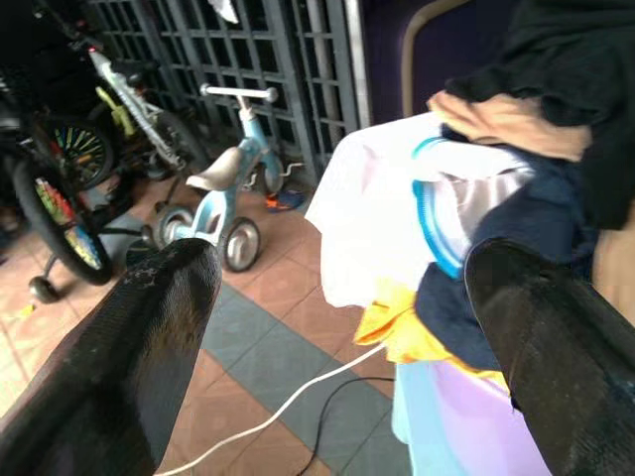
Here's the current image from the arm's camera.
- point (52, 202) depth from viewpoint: 124.1 centimeters.
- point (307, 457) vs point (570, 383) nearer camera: Point (570, 383).
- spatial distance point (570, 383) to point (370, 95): 131.2 centimeters.
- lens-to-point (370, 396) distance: 91.9 centimeters.
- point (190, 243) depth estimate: 8.8 centimeters.
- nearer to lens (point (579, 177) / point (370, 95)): Point (579, 177).
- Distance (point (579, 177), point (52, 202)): 139.8 centimeters.
